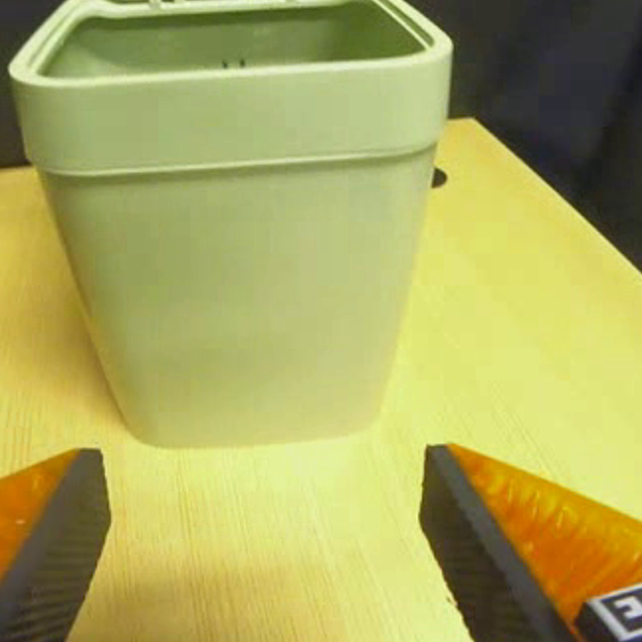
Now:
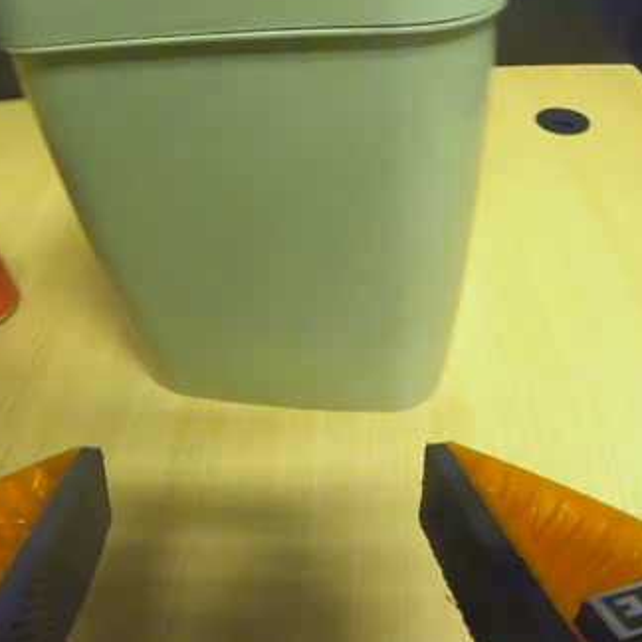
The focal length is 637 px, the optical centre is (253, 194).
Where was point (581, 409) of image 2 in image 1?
[502, 408]
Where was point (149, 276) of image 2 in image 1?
[162, 351]
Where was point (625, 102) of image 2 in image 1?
[472, 153]
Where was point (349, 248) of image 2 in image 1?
[339, 309]
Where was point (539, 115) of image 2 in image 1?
hidden
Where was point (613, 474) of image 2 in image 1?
[543, 452]
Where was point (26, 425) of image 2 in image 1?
hidden
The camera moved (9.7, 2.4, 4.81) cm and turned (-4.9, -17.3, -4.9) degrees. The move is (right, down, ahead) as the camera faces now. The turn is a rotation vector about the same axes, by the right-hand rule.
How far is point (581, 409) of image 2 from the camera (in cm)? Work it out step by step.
In image 1: (502, 408)
Lens distortion: too large to triangulate
Depth by eye ~ 31.2 cm
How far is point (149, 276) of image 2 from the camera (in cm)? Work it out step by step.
In image 1: (162, 351)
Lens distortion: too large to triangulate
Depth by eye ~ 30.1 cm
